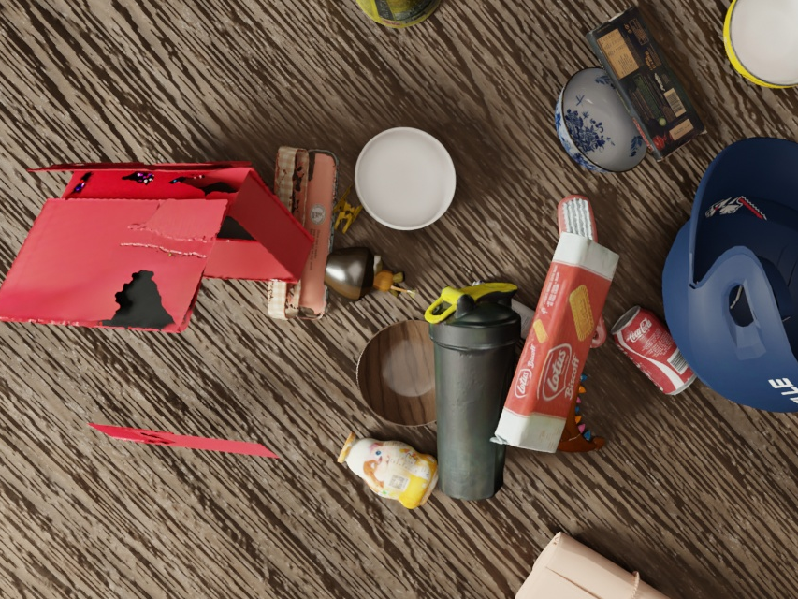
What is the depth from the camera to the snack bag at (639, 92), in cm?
89.9
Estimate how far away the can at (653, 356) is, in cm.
94.0
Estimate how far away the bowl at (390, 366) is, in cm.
94.5
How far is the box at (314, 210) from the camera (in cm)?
91.5
